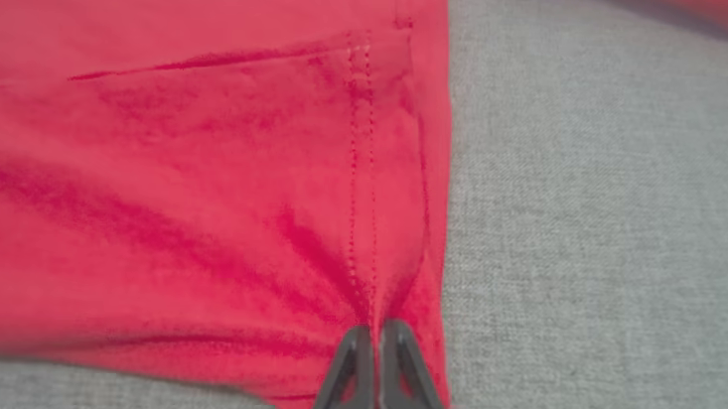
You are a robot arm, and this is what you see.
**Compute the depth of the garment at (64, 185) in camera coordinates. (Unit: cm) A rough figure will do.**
about 12 centimeters

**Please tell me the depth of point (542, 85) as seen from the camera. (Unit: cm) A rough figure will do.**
about 16 centimeters

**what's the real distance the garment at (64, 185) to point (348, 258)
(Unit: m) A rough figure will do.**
about 0.07 meters

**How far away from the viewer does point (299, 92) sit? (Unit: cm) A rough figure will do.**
about 14 centimeters

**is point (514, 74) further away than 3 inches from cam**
yes

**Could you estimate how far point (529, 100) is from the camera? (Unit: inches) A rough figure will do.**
about 6 inches

